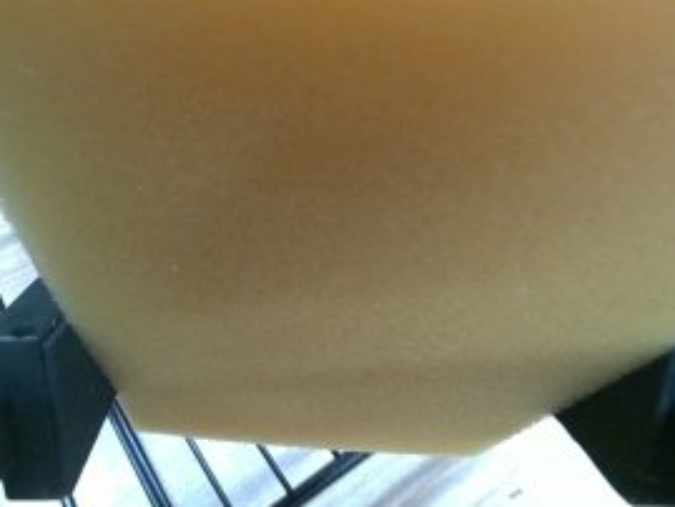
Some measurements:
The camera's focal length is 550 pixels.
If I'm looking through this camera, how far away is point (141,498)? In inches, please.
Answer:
7in
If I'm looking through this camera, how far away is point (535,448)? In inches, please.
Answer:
8in
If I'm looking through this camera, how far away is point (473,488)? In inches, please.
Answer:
8in
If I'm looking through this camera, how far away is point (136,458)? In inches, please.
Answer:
8in
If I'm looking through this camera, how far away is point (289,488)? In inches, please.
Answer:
8in
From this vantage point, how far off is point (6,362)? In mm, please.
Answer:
64mm
